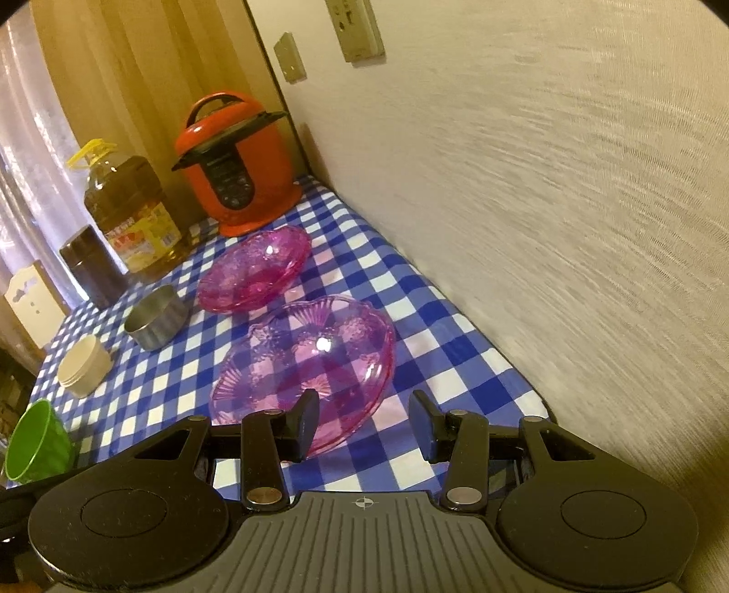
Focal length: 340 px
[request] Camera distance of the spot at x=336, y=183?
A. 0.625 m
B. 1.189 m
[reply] A
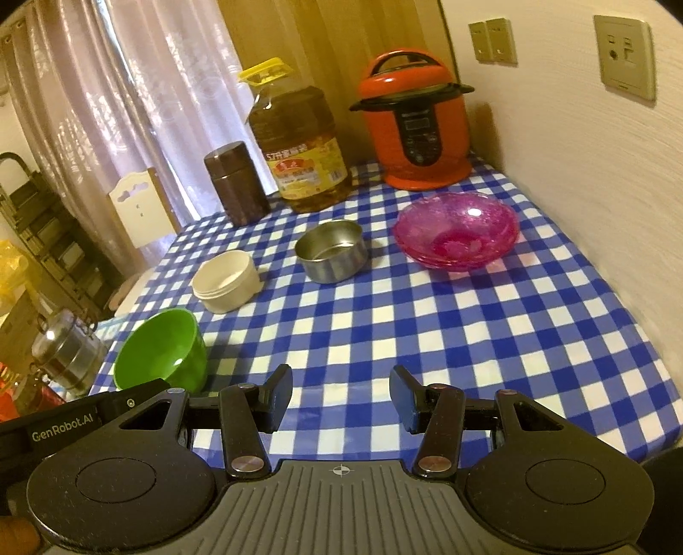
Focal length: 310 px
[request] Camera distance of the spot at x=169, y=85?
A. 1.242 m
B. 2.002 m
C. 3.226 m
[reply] A
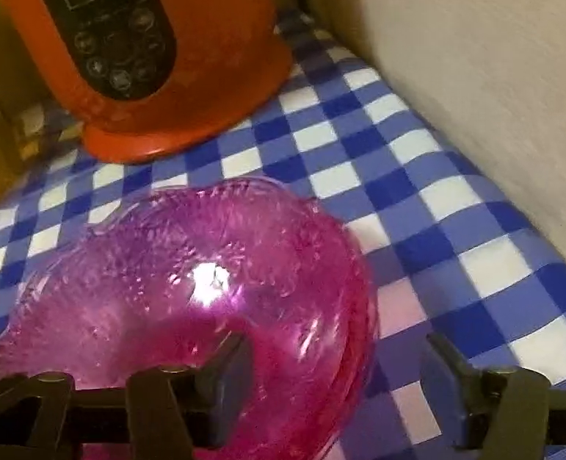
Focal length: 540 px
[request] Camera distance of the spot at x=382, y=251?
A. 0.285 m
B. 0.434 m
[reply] A
